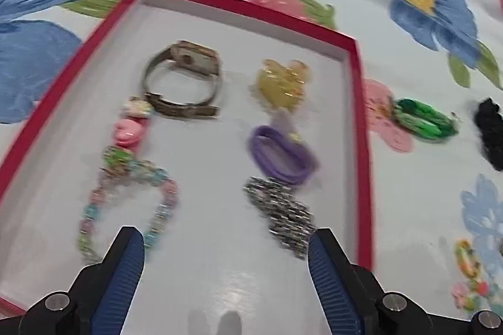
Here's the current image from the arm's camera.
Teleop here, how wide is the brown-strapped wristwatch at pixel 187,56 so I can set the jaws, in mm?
59 mm
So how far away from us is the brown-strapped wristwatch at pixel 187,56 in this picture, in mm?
256 mm
